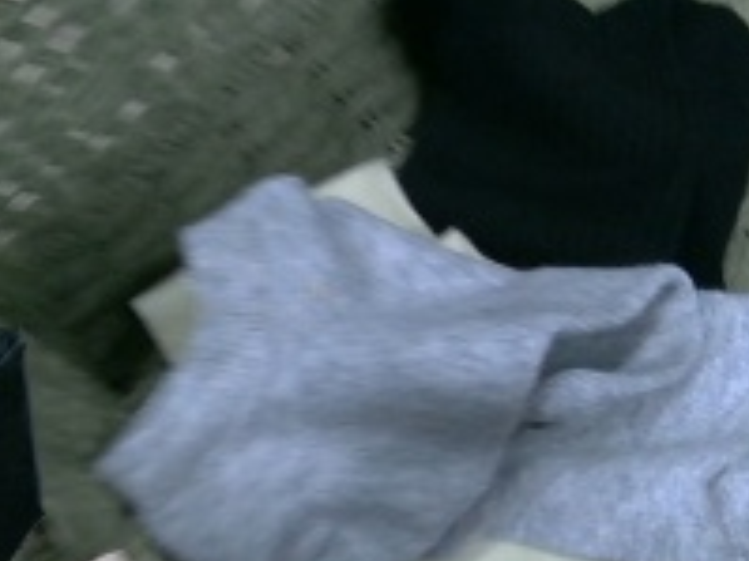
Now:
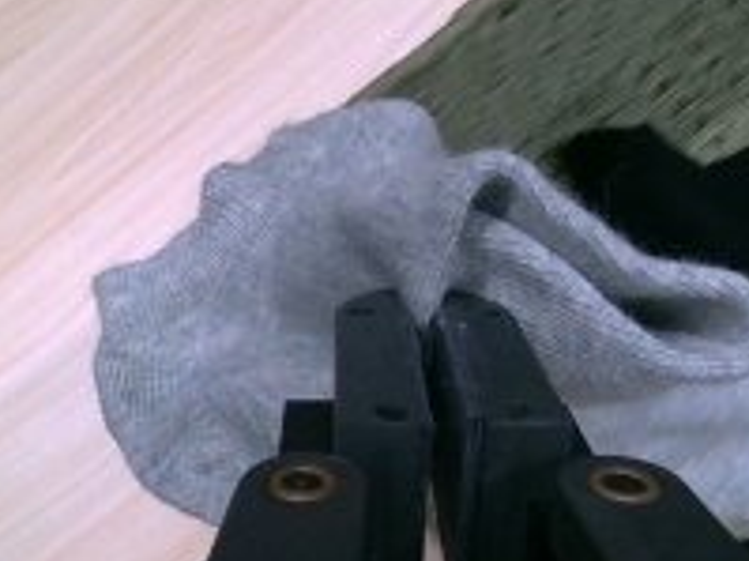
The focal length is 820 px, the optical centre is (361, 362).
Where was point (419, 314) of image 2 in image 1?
moved
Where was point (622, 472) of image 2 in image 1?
on the gripper
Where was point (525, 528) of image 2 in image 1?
on the gripper
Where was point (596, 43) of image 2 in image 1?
out of view
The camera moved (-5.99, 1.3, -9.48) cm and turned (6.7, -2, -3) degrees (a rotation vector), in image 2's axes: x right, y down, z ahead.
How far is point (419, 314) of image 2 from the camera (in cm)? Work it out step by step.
Match in image 1: it moved, so can't triangulate
Depth ≈ 12.4 cm
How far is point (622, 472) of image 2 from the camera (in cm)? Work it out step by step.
Match in image 1: it moves with the camera, so can't triangulate
Depth ≈ 7.9 cm
